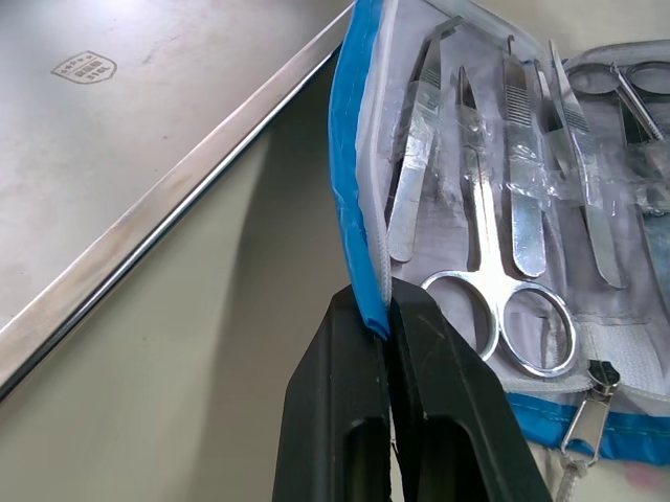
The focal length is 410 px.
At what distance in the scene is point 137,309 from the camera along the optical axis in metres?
0.112

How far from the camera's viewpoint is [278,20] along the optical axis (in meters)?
0.194

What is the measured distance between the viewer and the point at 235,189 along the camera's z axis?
0.137 meters

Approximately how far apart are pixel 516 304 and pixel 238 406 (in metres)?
0.078

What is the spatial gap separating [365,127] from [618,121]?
11.6cm

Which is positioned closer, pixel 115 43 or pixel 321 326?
pixel 321 326

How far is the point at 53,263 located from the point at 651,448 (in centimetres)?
16.3

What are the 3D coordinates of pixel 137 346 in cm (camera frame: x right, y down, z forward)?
(-5.2, 2.5, 10.9)

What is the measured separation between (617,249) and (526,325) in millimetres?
45

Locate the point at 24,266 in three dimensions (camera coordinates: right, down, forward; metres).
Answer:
(-0.084, 0.004, 0.110)

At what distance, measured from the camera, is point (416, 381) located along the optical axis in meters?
0.063

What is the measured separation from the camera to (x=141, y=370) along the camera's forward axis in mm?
106

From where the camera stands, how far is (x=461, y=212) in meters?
0.122

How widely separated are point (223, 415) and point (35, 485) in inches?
1.65

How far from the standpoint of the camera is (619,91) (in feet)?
0.559

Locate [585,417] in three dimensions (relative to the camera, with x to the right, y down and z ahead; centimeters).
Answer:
(6.3, 4.1, 10.2)

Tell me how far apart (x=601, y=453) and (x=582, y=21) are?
0.225 m

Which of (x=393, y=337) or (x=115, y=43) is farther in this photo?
(x=115, y=43)

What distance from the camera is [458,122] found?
5.52 inches

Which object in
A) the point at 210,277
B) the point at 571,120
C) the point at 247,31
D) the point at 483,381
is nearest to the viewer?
the point at 483,381

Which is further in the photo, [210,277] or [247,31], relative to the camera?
[247,31]

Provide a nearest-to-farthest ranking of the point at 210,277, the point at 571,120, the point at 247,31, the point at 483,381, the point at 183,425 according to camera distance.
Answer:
1. the point at 483,381
2. the point at 183,425
3. the point at 210,277
4. the point at 571,120
5. the point at 247,31

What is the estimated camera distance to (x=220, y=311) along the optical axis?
0.116m
